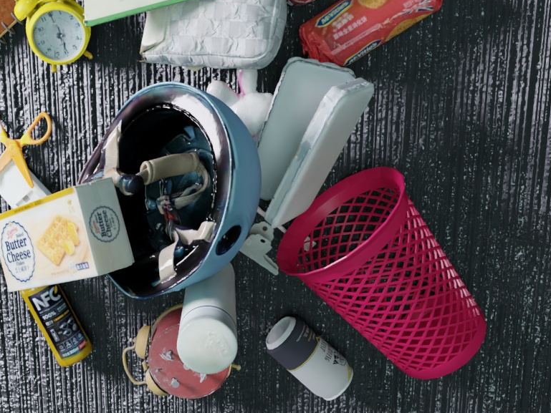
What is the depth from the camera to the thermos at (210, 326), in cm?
80.9
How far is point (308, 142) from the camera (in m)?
0.768
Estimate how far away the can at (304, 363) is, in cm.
90.3
